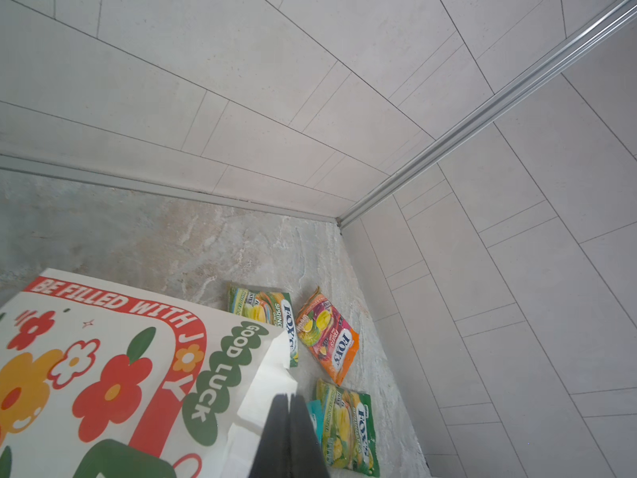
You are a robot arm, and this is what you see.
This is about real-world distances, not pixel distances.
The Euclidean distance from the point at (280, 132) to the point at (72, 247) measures 37.9 cm.
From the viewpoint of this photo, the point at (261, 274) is 55.0 cm away.
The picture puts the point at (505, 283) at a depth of 64.5 cm.
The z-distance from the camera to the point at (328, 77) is 45.8 cm.
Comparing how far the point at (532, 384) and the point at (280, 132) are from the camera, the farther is the point at (532, 384).
